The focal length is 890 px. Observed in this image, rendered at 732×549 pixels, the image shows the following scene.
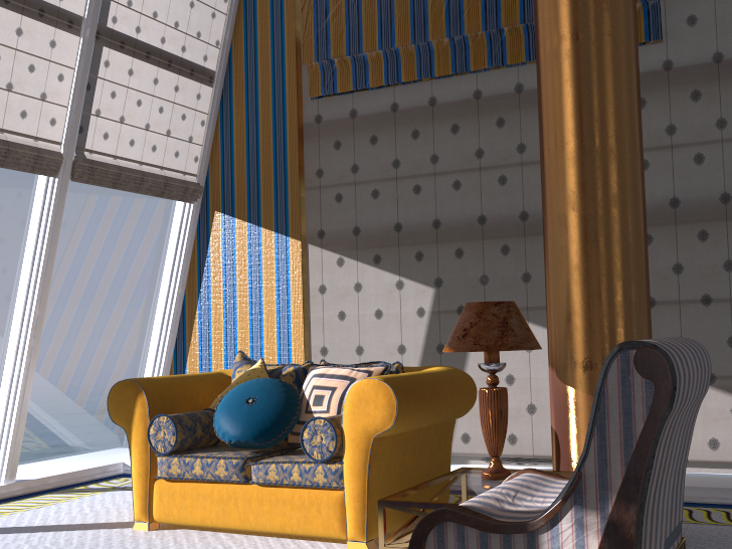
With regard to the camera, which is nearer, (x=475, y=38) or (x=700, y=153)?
(x=700, y=153)

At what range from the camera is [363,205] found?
675 cm

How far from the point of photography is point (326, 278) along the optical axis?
6.87 meters

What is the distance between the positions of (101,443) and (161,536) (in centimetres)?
2787

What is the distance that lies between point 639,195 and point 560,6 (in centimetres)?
98

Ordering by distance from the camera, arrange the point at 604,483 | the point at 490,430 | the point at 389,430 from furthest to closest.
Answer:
the point at 389,430, the point at 490,430, the point at 604,483

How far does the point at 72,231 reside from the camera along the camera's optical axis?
3012cm

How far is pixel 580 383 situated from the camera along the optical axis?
13.5ft

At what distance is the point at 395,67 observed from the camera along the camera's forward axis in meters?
6.60

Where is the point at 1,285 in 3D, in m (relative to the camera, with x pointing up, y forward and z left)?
(-0.33, 28.37, 11.40)

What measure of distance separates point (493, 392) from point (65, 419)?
1121 inches

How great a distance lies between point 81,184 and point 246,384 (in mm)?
27371

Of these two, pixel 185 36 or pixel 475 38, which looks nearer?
pixel 475 38

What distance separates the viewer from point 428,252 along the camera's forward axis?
6.47m

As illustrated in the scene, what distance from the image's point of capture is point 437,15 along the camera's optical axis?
637 centimetres

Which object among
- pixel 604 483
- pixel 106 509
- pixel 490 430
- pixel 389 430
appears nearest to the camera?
pixel 604 483

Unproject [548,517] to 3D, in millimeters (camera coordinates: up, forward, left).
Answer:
(-649, 2362, -488)

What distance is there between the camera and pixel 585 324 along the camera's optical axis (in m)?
4.10

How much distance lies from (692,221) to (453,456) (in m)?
2.33

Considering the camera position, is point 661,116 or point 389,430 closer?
point 389,430

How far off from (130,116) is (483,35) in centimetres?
261

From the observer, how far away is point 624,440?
2.29 meters

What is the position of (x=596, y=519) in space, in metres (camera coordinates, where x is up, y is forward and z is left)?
(-0.64, 2.32, -0.61)
